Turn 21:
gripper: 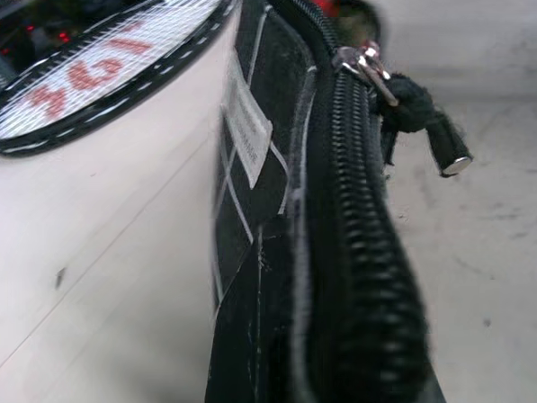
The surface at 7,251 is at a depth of nine inches.
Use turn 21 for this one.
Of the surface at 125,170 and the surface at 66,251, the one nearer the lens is the surface at 66,251.
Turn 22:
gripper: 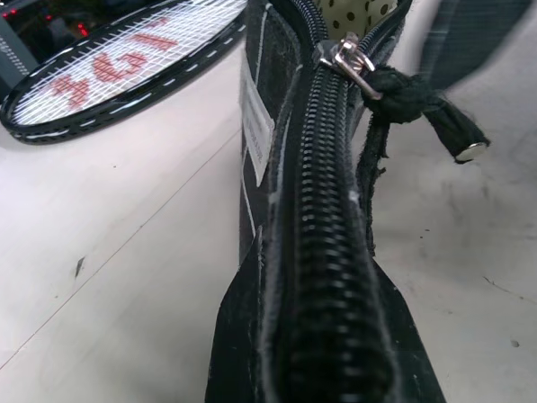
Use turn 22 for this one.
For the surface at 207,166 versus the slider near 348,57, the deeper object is the surface at 207,166.
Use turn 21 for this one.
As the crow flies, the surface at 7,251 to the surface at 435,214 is eleven inches.
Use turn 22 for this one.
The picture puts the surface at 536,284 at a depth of five inches.
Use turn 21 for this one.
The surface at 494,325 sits five inches from the camera.
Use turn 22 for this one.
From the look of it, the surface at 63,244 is nine inches from the camera.
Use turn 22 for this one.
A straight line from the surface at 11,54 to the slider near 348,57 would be twenty-seven inches long.
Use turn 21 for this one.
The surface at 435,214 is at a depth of six inches.
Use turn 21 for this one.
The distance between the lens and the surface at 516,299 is five inches.
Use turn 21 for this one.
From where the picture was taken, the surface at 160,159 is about ten inches away.
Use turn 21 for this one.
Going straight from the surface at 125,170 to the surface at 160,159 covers one inch.
